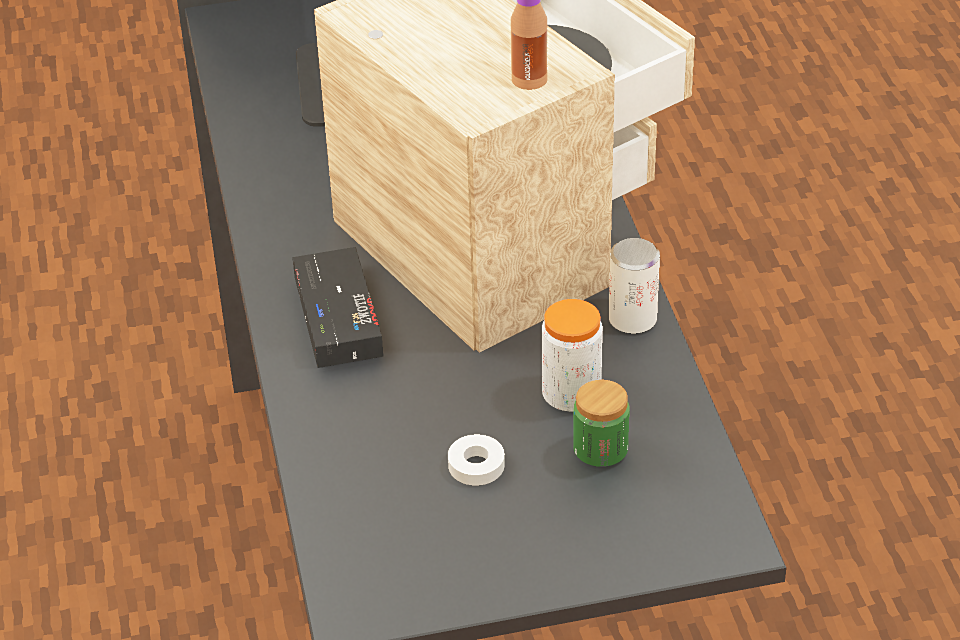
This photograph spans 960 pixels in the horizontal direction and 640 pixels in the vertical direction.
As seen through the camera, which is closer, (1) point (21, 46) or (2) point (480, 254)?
(2) point (480, 254)

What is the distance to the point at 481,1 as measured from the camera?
275.4 centimetres

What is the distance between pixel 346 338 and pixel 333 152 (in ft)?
0.993

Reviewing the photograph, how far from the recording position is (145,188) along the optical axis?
14.775ft

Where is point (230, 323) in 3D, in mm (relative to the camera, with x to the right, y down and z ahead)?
(-475, 7, 3888)

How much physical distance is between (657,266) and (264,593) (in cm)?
122.6

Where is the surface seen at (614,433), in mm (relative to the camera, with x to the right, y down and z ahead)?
(168, 142, 2554)

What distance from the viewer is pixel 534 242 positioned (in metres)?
2.706

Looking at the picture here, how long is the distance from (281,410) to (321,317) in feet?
0.499

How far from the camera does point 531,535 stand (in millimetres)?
2513

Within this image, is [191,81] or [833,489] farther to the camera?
[833,489]

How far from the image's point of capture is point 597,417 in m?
2.536

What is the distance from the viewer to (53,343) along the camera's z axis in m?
4.129

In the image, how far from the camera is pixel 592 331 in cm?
258.9

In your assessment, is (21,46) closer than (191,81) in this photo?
No

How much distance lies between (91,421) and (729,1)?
1978mm

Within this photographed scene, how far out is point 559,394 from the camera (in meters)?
2.650
